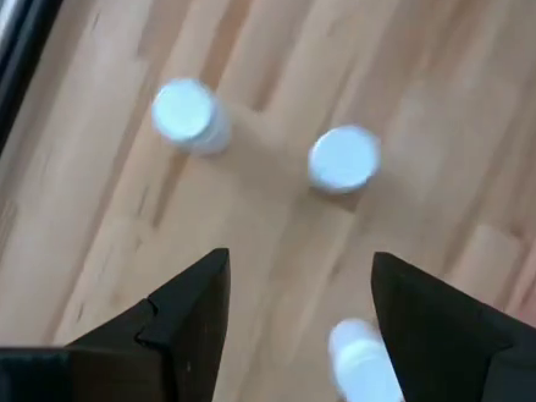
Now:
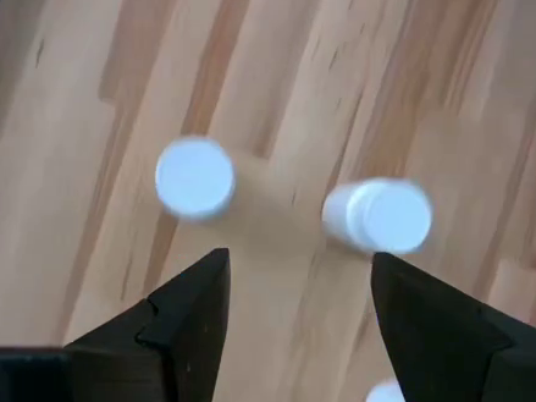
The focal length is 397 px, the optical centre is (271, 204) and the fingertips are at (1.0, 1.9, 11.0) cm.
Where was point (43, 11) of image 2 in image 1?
out of view
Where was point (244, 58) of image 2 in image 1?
[253, 27]
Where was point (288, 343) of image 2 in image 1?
[268, 271]
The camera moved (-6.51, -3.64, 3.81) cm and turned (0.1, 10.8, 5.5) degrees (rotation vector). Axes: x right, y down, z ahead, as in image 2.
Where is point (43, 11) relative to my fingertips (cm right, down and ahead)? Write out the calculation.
Same point in image 1: out of view, so can't triangulate
Depth ≈ 23.7 cm
Right of the camera ≈ -13.8 cm
Down from the camera ≈ -11.6 cm
Offset = (right, down, depth) − fingertips = (-13.8, -11.6, 23.7) − (1.0, 1.9, 11.0) = (-14.8, -13.5, 12.7) cm
Between the fingers? no
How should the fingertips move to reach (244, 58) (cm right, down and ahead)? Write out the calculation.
Same point in image 1: (253, 27)
Lens distortion: small
Without the rotation = (253, 27) rotated by (-0.1, -10.8, -5.5) degrees = (159, 29)
Disparity in x = 159 − 244 = -85 px
Pixels from centre = 159 − 271 = -112 px
Depth = (focal length × move right − pixels from centre × move ahead) / disparity = (397 × (-6.51) − (-112) × 3.81) / (-85) = (-2584.47 − (-426.72)) / (-85) = -2157.75 / (-85) = 25.4 cm
Right of the camera = (x − centre x) × depth / focal length = (244 − 271) × 25.4 / 397 = -1.7 cm
Down from the camera = (y − centre y) × depth / focal length = (58 − 204) × 25.4 / 397 = -9.3 cm
Offset = (right, down, depth) − fingertips = (-1.7, -9.3, 25.4) − (1.0, 1.9, 11.0) = (-2.7, -11.2, 14.4) cm
Between the fingers? no
